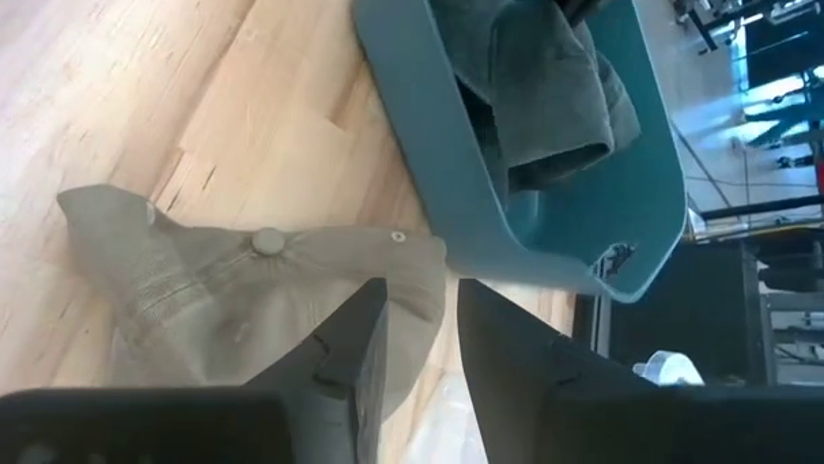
> Does the direction the gripper faces take it within 39 mm of the grey cloth at (x=529, y=63)? Answer yes or no.
no
> Does the direction the gripper faces take it within 32 mm of the top button at (x=269, y=241)? Answer yes or no.
no
> Say how far the tool tip is from the teal bin at (x=574, y=237). [mm]
300 mm
